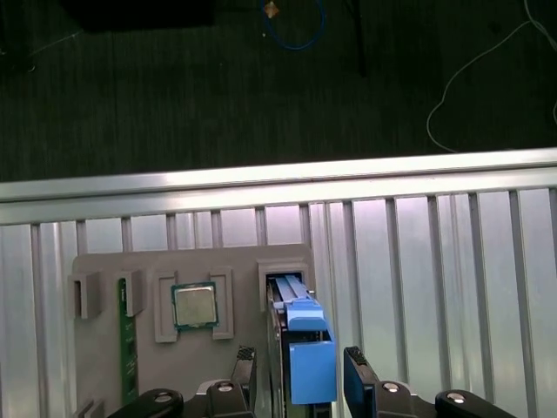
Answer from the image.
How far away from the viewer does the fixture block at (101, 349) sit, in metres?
0.287
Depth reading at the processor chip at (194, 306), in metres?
0.279
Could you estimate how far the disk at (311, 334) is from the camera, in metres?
0.157
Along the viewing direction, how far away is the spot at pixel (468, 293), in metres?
0.311
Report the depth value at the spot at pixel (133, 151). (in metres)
1.112
